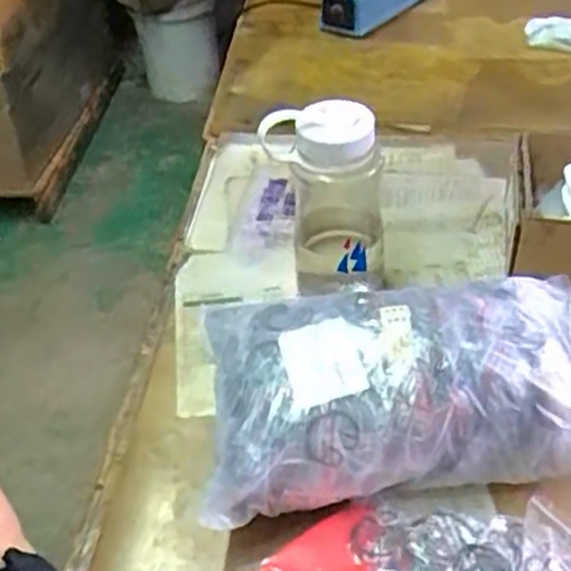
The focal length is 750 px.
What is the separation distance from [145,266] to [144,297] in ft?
0.282

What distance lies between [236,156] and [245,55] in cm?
29.3

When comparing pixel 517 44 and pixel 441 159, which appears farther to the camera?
pixel 517 44

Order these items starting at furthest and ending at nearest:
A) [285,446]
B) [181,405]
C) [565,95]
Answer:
[565,95] → [181,405] → [285,446]

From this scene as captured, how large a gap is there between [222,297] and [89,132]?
196.3 centimetres

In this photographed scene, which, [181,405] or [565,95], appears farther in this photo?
[565,95]

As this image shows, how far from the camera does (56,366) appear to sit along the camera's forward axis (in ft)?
6.548

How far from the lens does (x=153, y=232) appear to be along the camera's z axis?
7.152 ft

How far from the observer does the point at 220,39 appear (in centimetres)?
236.0

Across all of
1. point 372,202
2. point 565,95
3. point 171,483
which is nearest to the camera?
point 171,483

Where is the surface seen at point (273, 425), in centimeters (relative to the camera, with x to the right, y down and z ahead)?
(-0.8, 9.5, 50.9)

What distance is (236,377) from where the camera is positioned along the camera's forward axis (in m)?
0.557

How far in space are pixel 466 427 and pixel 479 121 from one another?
525 mm

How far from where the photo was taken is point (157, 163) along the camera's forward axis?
2372mm

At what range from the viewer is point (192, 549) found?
1.763 ft

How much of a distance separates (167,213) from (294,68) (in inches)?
46.76

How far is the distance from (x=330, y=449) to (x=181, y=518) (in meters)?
0.132

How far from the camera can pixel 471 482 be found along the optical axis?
1.793 feet

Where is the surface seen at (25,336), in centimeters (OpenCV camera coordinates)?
(-70.3, 13.7, 205.0)

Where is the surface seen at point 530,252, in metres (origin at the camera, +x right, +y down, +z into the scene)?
(0.234, -0.032, 0.712)

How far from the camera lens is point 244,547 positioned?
21.38 inches

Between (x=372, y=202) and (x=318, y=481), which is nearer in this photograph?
(x=318, y=481)

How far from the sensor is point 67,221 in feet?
7.199
